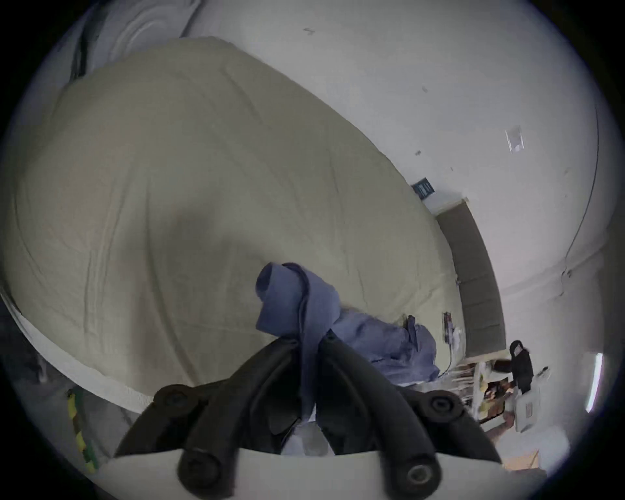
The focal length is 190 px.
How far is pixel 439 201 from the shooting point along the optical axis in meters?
1.322

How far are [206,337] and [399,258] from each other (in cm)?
55.0

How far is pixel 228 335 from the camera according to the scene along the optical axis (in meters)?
0.200

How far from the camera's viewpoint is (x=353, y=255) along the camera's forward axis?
402 mm

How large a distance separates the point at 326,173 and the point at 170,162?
14.41 inches

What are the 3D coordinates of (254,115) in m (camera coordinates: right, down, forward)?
(-0.149, -0.345, 0.373)

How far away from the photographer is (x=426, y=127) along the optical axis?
0.826 m

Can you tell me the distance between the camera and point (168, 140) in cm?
21.8

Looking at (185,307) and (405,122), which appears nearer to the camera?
(185,307)

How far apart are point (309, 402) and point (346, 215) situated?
1.346 ft

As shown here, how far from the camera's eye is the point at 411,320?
439 mm

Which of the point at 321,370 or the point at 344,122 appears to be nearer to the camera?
the point at 321,370

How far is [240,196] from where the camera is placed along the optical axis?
10.94 inches

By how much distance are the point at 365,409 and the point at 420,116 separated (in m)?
1.277

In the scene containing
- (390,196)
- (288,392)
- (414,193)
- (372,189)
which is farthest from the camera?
(414,193)

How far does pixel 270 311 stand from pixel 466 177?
1672mm

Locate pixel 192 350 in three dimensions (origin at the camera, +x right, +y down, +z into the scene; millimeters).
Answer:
(-141, 117, 167)

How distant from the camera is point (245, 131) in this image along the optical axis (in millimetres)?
335

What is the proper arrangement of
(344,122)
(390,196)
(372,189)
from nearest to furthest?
(372,189) → (390,196) → (344,122)

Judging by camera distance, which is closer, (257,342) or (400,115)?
(257,342)

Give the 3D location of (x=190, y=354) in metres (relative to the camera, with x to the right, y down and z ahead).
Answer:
(-0.143, 0.122, 0.163)

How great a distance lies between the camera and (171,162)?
0.215 m

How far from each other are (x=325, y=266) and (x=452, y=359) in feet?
2.904
